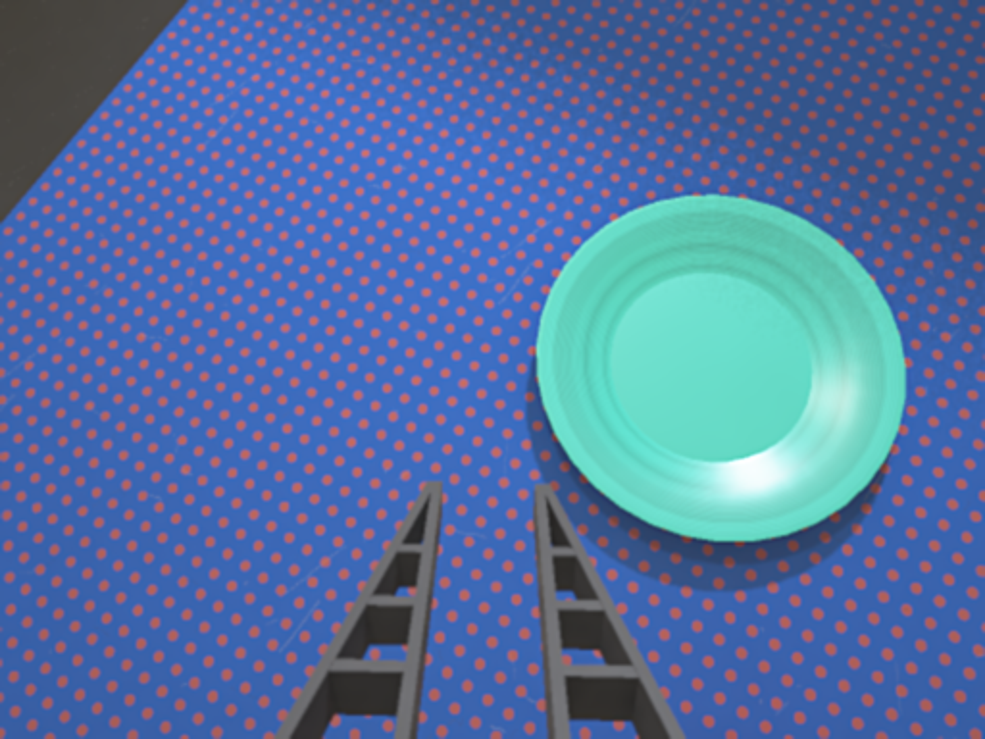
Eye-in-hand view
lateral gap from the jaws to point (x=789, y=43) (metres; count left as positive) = -0.193
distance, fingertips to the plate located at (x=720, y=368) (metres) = 0.275
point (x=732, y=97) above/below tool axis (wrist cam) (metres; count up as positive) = 0.054
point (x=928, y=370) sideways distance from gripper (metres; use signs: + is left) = -0.244
